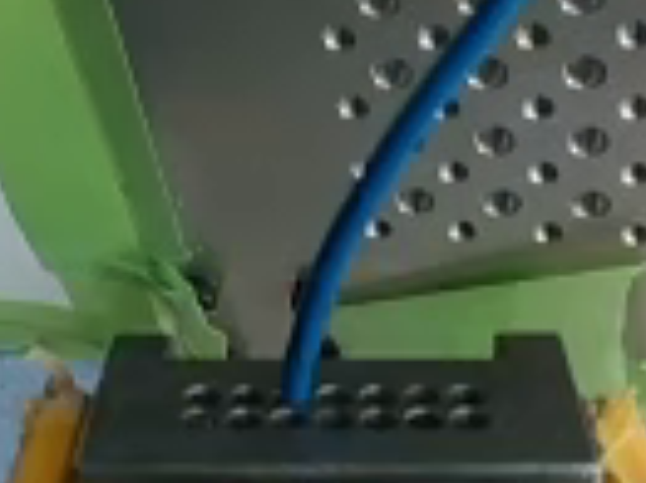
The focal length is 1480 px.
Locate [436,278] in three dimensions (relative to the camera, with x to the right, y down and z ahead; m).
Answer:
(0.028, 0.009, 0.371)

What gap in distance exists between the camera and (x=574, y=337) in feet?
1.19

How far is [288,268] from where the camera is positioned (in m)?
0.38

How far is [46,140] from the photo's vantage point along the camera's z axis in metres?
0.35

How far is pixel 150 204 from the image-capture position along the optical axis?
1.206 feet

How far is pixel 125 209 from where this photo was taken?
370 millimetres

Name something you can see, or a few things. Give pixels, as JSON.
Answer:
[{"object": "blue cable", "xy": [490, 27]}, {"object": "grey perforated end block", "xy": [342, 431]}]

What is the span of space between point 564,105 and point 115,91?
0.10m

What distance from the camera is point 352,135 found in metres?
0.34

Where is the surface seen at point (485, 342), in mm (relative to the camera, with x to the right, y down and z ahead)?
(41, 26, 377)

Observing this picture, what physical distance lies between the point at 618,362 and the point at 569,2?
0.346ft

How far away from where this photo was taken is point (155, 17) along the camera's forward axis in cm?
31.8

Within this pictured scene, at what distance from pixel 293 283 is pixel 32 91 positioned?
0.09 meters

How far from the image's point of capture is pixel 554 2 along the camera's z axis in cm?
29.6
